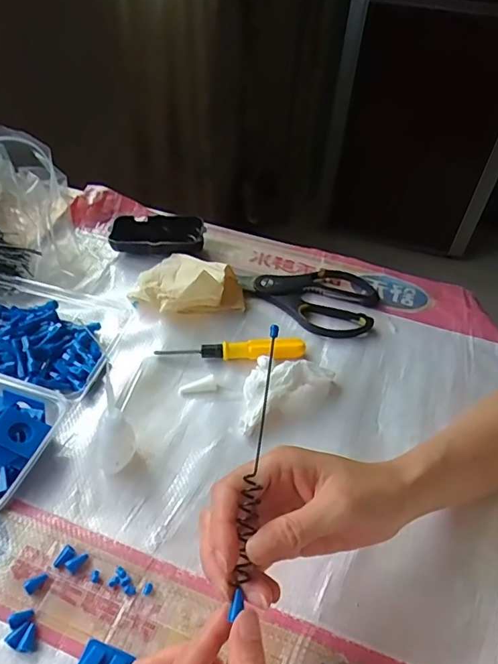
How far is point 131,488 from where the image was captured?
38.7 centimetres

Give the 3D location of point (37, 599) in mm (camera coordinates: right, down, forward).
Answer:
(-144, 183, 326)

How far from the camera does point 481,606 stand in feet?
1.11

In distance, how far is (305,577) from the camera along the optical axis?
0.35m

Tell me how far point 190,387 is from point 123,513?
0.13m

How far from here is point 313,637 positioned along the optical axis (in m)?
0.32

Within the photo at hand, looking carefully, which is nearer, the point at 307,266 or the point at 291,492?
the point at 291,492

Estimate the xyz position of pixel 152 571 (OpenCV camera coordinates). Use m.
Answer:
(-0.069, 0.171, 0.343)

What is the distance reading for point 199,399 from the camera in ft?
1.48

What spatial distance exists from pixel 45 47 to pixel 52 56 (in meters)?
0.03

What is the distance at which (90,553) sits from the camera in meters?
0.35

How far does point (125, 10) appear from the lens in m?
1.24

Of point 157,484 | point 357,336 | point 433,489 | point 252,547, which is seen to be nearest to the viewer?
point 252,547

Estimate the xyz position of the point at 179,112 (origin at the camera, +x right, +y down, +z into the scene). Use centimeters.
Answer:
(-21.3, -66.3, 151.9)

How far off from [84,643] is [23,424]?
16.7 cm

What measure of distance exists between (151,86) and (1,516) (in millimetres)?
1335

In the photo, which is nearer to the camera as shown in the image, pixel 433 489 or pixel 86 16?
pixel 433 489

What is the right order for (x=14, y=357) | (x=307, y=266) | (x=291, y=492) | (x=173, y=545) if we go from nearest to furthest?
(x=291, y=492)
(x=173, y=545)
(x=14, y=357)
(x=307, y=266)

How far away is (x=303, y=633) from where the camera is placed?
32.1cm

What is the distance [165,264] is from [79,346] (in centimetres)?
15.0

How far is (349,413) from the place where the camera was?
44.6 cm

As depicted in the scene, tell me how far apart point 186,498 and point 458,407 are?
26.5 cm

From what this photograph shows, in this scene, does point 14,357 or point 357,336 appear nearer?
point 14,357
